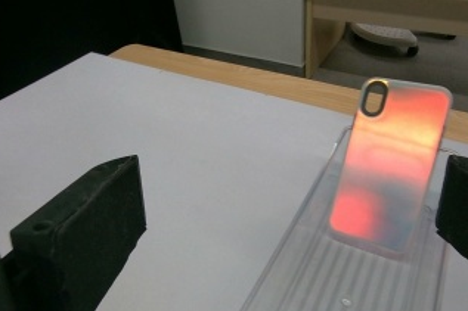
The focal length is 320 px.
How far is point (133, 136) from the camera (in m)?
0.431
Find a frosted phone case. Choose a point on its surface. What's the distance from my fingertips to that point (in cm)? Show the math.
Where the fingertips would meet: at (286, 165), depth ≈ 11.2 cm
Frosted phone case: at (399, 121), depth ≈ 27.3 cm
Ahead = object depth - fingertip depth = 27.3 - 11.2 = 16.1 cm
Right of the fingertips ≈ 10.9 cm
Down from the fingertips ≈ -2.8 cm
Total distance = √(ahead² + right² + down²) = √(16.1² + 10.9² + (-2.8)²) = 19.6 cm
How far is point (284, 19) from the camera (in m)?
1.510
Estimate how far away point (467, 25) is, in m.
1.180
